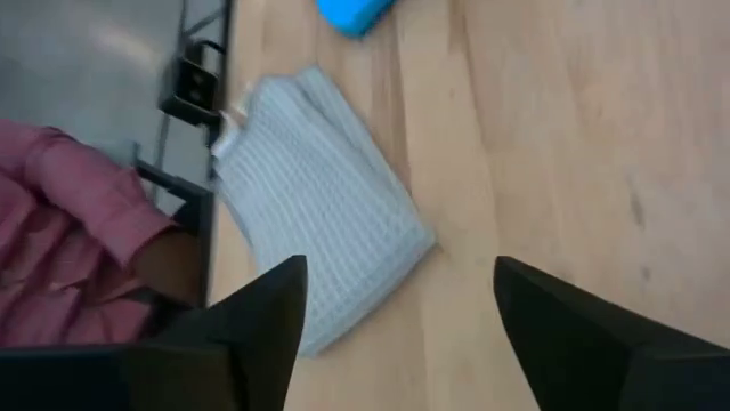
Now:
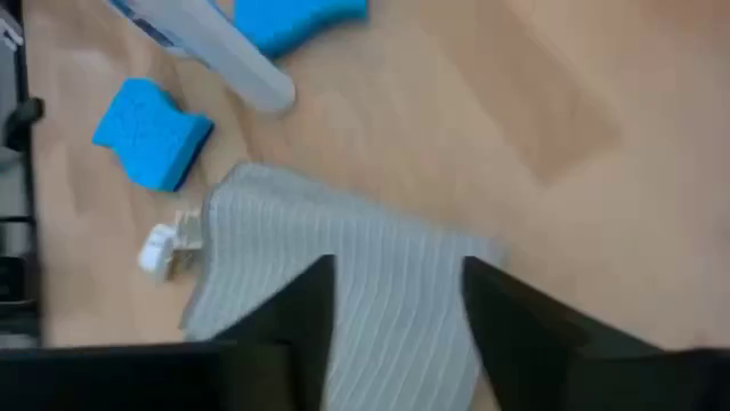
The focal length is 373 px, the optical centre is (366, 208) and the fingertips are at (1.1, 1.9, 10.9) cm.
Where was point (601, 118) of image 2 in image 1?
out of view
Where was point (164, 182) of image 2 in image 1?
[355, 21]
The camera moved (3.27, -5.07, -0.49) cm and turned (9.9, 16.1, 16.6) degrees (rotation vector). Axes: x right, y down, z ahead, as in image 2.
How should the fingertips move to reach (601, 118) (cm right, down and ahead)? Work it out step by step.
In image 1: out of view, so can't triangulate
Estimated depth: about 19.0 cm
Right of the camera = (x - centre x) * depth / focal length = (601 - 366) * 19.0 / 373 = 12.0 cm
Down from the camera = (y - centre y) * depth / focal length = (118 - 208) * 19.0 / 373 = -4.6 cm
From the fingertips = (right, down, depth) - fingertips = (12.0, -4.6, 19.0) - (1.1, 1.9, 10.9) = (10.9, -6.5, 8.1) cm
Is that point where the fingertips would close? no
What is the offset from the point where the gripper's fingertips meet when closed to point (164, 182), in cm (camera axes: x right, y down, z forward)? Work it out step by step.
In image 1: (355, 21)
Lens distortion: small
Corrected for the turn = (355, 21) rotated by (-9.9, -16.1, -16.6) degrees = (207, 112)
Shift in y = 112 - 182 = -70 px
Pixels from centre = 112 - 208 = -96 px
Depth = (focal length * move down - pixels from centre * move ahead) / shift = (373 * (-5.07) - (-96) * (-0.49)) / (-70) = (-1891.11 - 47.04) / (-70) = -1938.15 / (-70) = 27.7 cm
Right of the camera: about -15.2 cm
Down from the camera: about -1.9 cm
From the fingertips = (right, down, depth) - fingertips = (-15.2, -1.9, 27.7) - (1.1, 1.9, 10.9) = (-16.3, -3.8, 16.8) cm
Is that point where the fingertips would close? no
